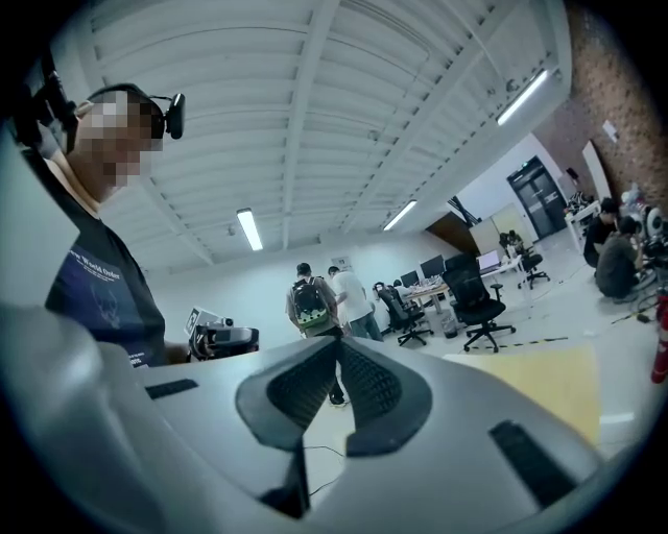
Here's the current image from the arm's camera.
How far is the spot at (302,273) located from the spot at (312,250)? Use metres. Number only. 2.09
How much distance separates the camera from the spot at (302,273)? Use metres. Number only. 1.96
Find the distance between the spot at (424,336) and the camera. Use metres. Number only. 2.51
